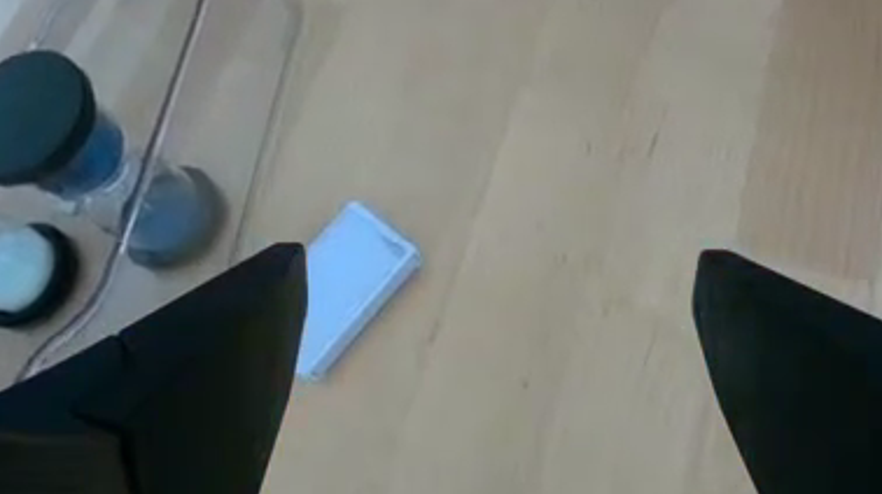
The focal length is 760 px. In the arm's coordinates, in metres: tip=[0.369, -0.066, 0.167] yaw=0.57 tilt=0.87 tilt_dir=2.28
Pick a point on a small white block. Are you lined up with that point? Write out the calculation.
Small white block: at (360, 255)
Spot straight below the gripper: (544, 445)
Gap right in the picture ~ -0.063 m
Gap up in the picture ~ 0.068 m
Picture right, in the arm's axes = (cos(yaw), sin(yaw)) = (cos(0.57), sin(0.57)) = (0.842, 0.540)
Picture up, in the arm's axes = (-sin(yaw), cos(yaw)) = (-0.540, 0.842)
Move = gap right * picture right + gap up * picture up = -0.063 * (0.842, 0.540) + 0.068 * (-0.540, 0.842) = (-0.090, 0.023) m
Target = tip + move = (0.369, -0.066) + (-0.090, 0.023) = (0.279, -0.043) m
Length of the move = sqrt((-0.090)**2 + 0.023**2) = 0.093 m
Lined up (within 0.02 m)? 0.093 >= 0.02, so no
